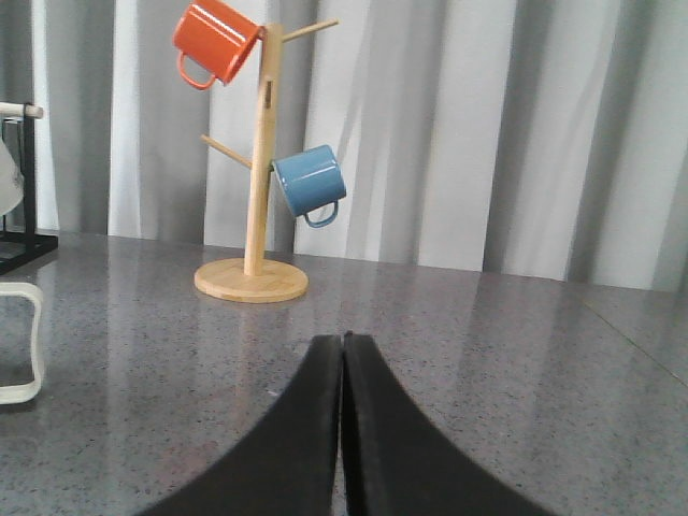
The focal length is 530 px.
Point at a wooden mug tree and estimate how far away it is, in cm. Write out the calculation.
Pixel: (252, 278)
Endpoints: (244, 302), (276, 24)
Span in the image = √((276 - 244)² + (302 - 24)²) = 280 px
True span ≈ 29.4 cm
Depth = focal length · true span / span in the image = 530 · 29.4 / 280 = 55.6 cm
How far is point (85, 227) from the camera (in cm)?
80.1
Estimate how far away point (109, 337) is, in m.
0.455
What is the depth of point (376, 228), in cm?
77.1
